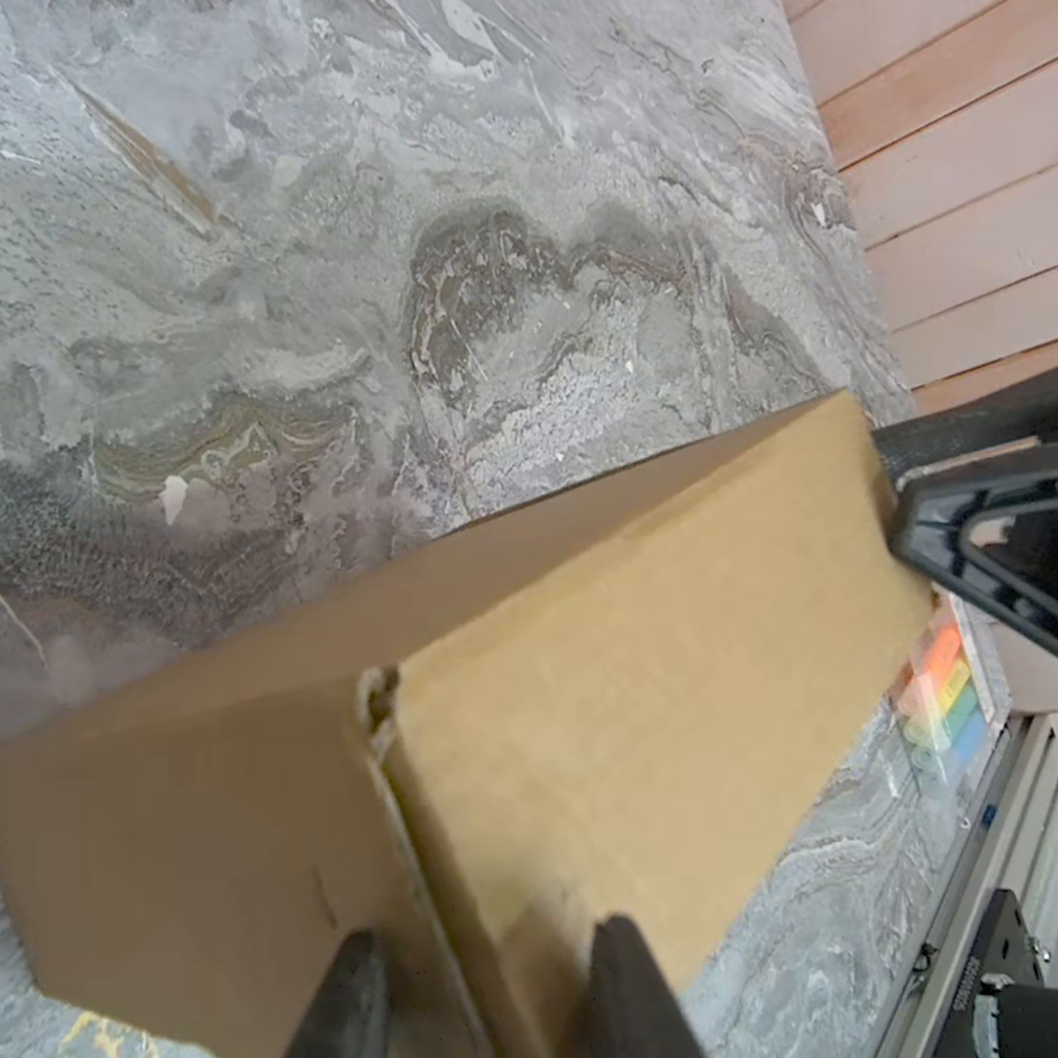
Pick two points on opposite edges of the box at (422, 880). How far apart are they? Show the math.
Actual size ≈ 16.0 cm
Opposite edges: (124, 1021), (906, 653)
Size in pixels = √((906 - 124)² + (1021 - 653)²) = 864 px
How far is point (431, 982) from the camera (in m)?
0.086
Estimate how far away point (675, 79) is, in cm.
51.6
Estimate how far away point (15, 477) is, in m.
0.211
